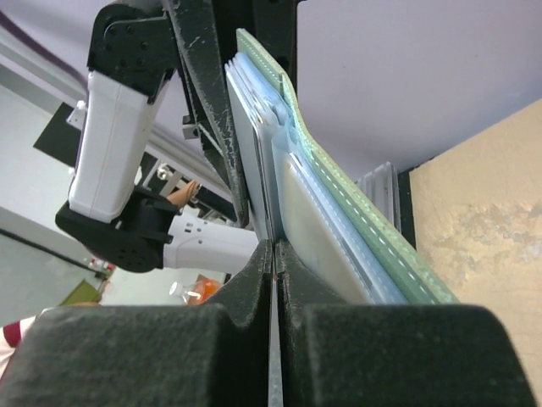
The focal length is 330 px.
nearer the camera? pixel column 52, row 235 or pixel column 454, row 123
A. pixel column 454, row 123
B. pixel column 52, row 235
A
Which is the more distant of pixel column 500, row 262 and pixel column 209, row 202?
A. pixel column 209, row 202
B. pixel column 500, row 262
A
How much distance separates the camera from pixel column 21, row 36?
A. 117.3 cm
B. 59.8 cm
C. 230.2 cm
B
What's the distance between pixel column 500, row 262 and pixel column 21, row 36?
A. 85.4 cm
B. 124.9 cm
A
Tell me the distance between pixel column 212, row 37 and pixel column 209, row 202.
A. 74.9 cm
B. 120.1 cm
B
